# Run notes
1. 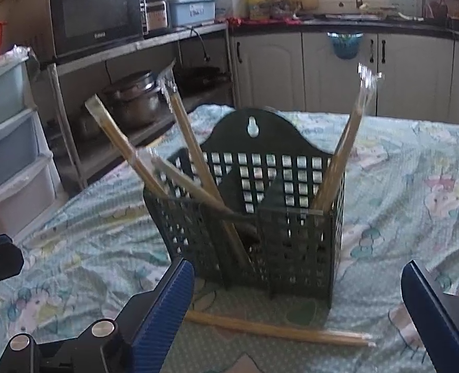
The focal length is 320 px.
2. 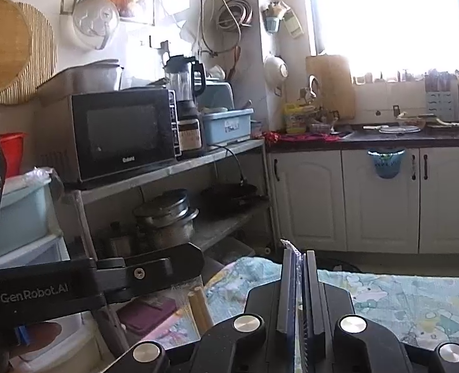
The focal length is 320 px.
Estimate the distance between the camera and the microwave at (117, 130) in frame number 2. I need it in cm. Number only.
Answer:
97.8
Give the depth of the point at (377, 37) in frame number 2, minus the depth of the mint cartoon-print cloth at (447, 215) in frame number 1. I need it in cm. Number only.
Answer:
152.8
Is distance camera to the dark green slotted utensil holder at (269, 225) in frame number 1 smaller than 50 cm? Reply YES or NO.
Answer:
YES
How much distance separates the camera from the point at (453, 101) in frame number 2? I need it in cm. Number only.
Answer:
159.6
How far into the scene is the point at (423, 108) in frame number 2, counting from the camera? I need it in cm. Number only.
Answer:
173.0
